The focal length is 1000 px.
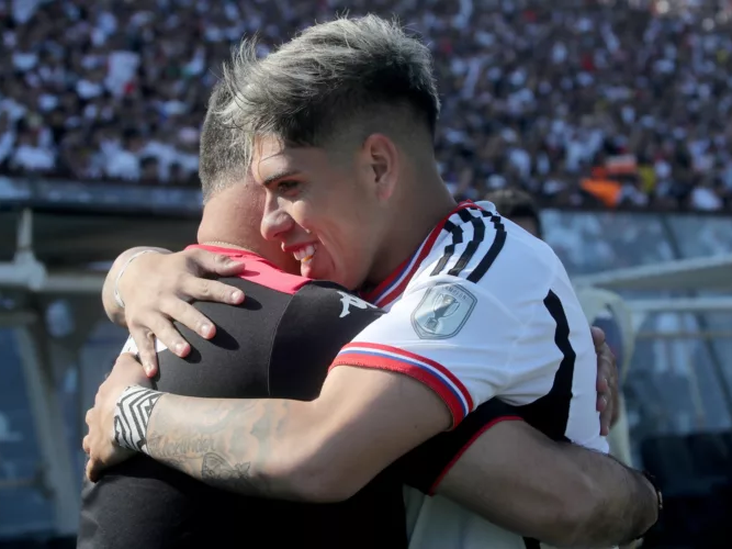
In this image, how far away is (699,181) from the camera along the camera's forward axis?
14927mm

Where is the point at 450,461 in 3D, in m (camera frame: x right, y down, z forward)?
(0.13, 0.29, 1.55)

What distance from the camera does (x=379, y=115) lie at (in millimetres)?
1846

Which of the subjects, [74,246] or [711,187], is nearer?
[74,246]

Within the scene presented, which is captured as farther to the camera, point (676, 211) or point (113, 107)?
point (113, 107)

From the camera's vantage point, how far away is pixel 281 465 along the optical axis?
1479 mm

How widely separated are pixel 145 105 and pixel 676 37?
1275 cm

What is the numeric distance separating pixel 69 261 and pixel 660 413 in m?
4.42

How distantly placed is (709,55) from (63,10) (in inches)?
511

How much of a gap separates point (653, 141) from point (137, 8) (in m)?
8.15

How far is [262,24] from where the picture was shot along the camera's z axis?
51.8 feet

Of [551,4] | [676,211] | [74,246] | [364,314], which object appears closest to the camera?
[364,314]

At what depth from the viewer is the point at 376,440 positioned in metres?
1.46

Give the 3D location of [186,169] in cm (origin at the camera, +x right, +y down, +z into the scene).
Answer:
(-191, -111, 1055)

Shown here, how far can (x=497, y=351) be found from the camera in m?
1.56

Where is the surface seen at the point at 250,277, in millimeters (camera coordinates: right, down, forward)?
(-193, 5, 1669)

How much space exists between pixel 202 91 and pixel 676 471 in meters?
8.30

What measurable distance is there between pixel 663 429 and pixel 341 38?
6225mm

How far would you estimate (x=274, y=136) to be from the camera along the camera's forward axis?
1.79 metres

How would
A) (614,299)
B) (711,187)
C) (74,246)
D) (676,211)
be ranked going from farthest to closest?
1. (711,187)
2. (676,211)
3. (74,246)
4. (614,299)

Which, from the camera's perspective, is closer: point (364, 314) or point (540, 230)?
point (364, 314)

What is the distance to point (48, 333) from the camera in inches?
242

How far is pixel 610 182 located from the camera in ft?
46.4
